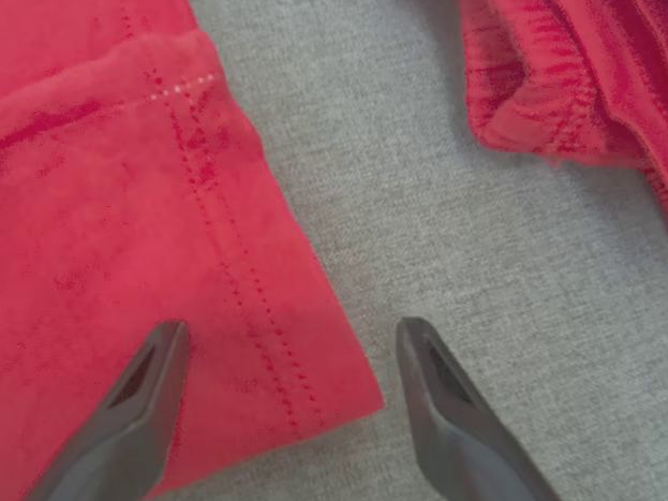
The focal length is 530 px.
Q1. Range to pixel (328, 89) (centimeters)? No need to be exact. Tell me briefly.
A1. From the viewpoint of this photo, pixel (328, 89) is 15 cm away.

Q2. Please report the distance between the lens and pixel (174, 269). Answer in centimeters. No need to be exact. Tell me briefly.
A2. Pixel (174, 269) has a depth from the camera of 12 cm.

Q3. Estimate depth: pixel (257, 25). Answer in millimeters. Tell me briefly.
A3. From the lens, pixel (257, 25) is about 153 mm away.

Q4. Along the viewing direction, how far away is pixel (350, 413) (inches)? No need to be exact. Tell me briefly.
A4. From the lens, pixel (350, 413) is about 4 in away.

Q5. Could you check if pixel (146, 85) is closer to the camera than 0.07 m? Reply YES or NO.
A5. NO.

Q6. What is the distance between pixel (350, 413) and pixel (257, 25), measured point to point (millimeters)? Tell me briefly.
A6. As the crow flies, pixel (350, 413) to pixel (257, 25) is 108 mm.

